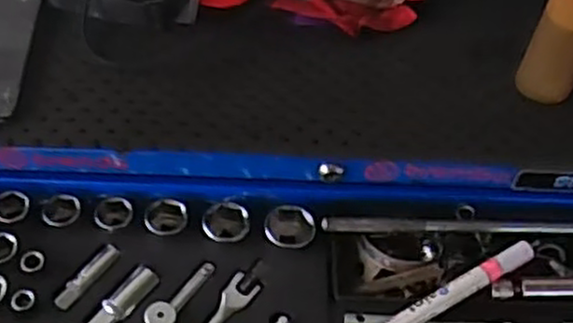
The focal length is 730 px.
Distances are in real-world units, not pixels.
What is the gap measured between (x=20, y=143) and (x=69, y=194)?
0.068 metres

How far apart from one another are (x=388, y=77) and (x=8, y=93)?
31.4 centimetres

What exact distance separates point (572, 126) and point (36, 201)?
0.445 meters

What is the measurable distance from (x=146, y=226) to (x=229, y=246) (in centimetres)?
7.1

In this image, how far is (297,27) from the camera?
25.42 inches

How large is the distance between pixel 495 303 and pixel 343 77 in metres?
0.215

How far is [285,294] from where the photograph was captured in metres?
0.577

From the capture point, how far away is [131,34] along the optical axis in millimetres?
622

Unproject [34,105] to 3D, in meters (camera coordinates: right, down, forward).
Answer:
(-0.203, -0.046, 0.572)

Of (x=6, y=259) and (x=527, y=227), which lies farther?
(x=527, y=227)

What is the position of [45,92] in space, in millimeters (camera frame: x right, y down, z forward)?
(-197, -56, 581)

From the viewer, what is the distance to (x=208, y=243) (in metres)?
0.597

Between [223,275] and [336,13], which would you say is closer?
[223,275]

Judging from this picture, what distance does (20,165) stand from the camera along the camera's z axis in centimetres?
58.1

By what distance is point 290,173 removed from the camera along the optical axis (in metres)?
0.621

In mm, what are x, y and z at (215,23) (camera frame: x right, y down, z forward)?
(-62, -120, 633)

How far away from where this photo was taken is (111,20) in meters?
0.630

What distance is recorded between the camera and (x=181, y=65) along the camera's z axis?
1.979 feet

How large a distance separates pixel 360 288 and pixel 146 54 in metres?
0.261

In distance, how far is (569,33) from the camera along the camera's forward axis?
1.846ft

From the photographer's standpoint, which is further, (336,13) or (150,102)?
(336,13)
